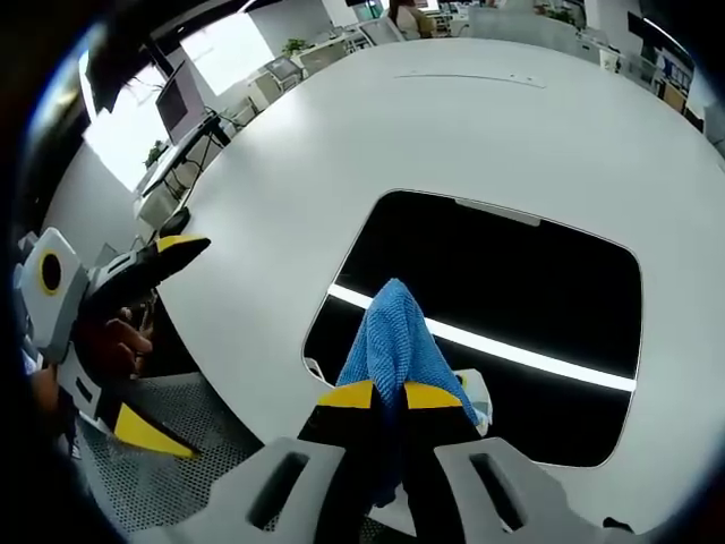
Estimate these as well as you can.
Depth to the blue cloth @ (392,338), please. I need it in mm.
Roughly 107 mm.

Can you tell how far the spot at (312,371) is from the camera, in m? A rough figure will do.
Roughly 0.15 m.

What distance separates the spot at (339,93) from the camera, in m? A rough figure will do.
Roughly 0.40 m.

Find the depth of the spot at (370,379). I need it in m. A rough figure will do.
Roughly 0.10 m.

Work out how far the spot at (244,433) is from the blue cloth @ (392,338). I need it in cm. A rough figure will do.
Roughly 15 cm.

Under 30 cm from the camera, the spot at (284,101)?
No.

